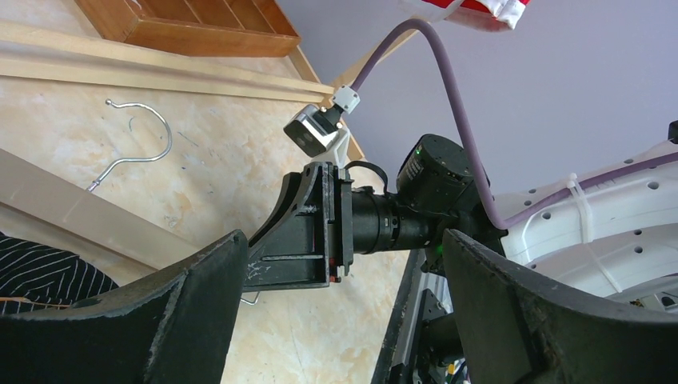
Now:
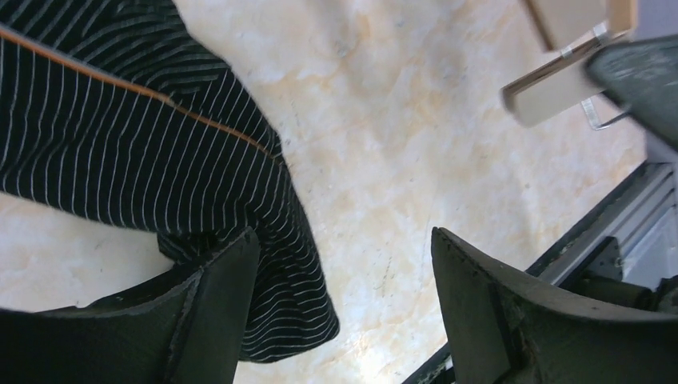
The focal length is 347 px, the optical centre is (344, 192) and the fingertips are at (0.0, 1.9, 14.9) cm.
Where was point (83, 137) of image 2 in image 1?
out of view
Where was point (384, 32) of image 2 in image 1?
[200, 201]
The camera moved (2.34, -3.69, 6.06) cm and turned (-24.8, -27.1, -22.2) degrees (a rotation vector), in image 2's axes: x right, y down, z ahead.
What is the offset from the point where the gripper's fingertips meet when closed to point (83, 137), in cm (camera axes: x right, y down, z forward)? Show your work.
Match in image 1: out of view, so can't triangulate
Estimated depth ≈ 15.0 cm
Right of the camera ≈ -11.5 cm
Down from the camera ≈ -2.4 cm
Offset = (right, down, depth) - fingertips = (-11.5, -2.4, 15.0) - (0.0, 1.9, 14.9) = (-11.5, -4.3, 0.1) cm
Between the fingers? no
